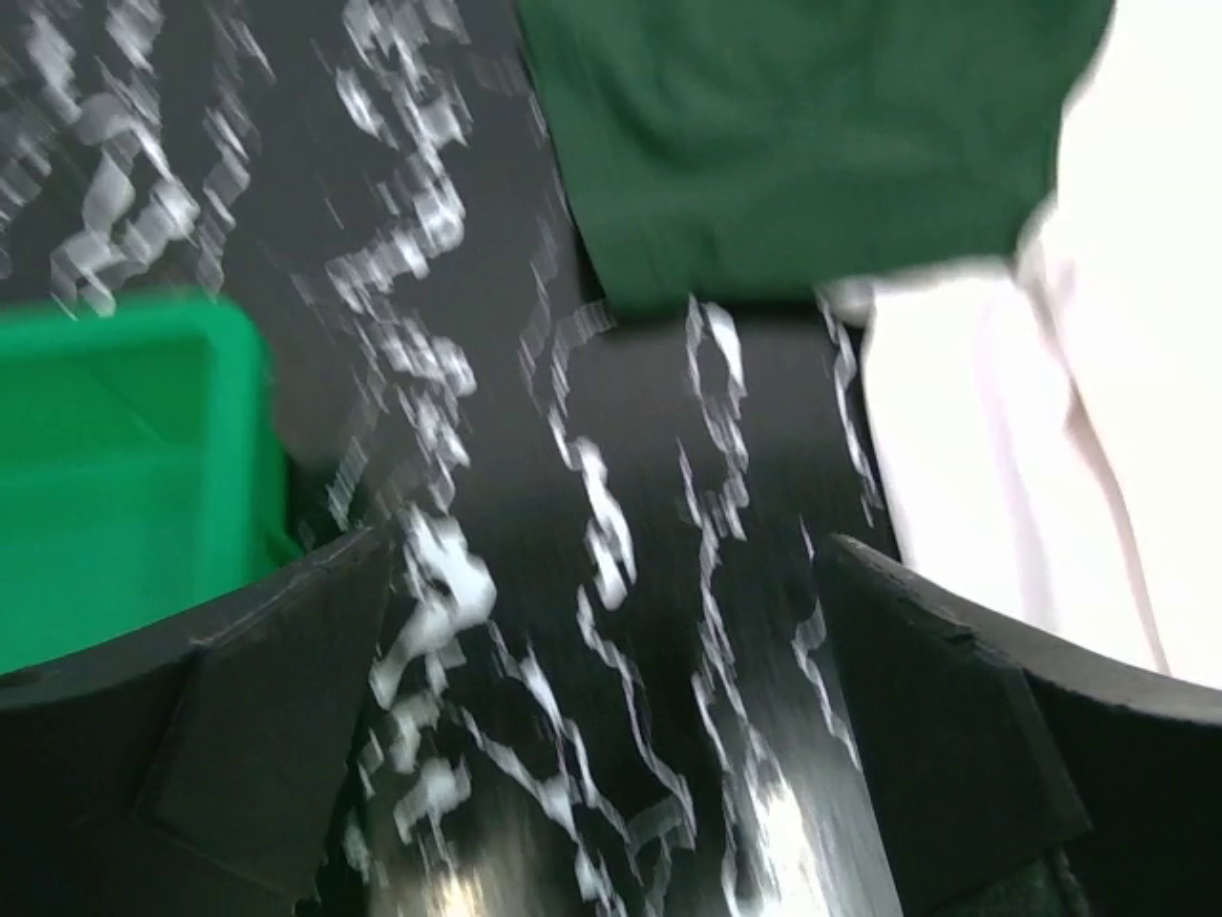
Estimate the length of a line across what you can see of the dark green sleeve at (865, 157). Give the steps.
Actual size: about 19.8 cm
Endpoints: (560, 157), (1054, 157)
Apparent size = 1054 - 560 = 494 px
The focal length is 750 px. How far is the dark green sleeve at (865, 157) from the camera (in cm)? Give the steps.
Depth = focal length * actual size / apparent size = 750 * 19.8 / 494 = 30.1 cm
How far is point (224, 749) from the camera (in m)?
0.088
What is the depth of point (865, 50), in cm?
32.1
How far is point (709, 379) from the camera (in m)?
0.271
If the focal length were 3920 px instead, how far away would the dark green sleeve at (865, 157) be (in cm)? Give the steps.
Depth = focal length * actual size / apparent size = 3920 * 19.8 / 494 = 157.1 cm
